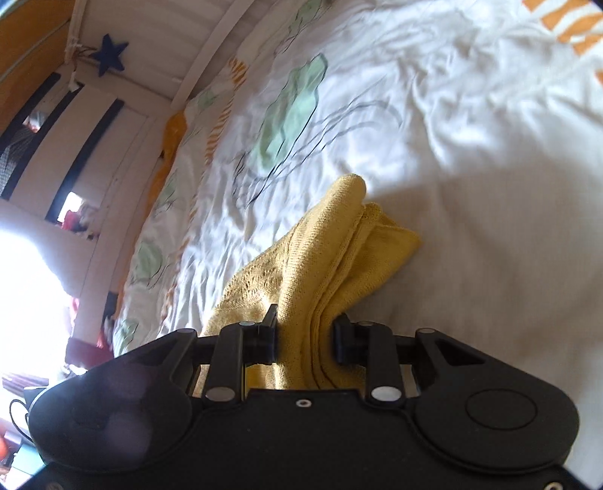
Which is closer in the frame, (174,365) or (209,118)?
(174,365)

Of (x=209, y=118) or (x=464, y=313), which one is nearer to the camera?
(x=464, y=313)

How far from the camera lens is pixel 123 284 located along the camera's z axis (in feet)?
2.85

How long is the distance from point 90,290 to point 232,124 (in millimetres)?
794

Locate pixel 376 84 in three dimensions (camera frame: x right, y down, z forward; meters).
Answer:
(0.073, -0.158, 0.238)

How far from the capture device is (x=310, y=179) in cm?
28.7

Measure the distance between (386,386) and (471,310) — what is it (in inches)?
2.99

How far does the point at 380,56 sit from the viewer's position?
0.811 feet

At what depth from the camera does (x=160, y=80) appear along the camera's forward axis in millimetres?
1119

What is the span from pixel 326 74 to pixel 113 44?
132.4 cm

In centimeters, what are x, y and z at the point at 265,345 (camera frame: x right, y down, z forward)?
(-1.3, 3.5, 9.3)

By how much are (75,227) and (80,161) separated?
0.958 feet

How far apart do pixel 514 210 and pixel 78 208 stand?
4.472 feet

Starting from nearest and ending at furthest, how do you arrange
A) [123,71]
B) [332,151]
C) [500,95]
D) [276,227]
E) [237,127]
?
1. [500,95]
2. [332,151]
3. [276,227]
4. [237,127]
5. [123,71]

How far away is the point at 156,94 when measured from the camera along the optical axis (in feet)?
3.89

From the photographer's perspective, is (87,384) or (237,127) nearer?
(87,384)

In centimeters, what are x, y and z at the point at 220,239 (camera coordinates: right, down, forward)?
(-13.5, -0.9, 45.4)

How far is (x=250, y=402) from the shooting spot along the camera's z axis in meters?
0.06

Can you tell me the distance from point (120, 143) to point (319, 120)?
46.51 inches

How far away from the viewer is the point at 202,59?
100.3 centimetres

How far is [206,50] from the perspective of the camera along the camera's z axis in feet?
3.15

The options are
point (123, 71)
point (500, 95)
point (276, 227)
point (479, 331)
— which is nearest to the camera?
point (479, 331)

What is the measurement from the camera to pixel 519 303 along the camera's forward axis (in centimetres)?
9.0
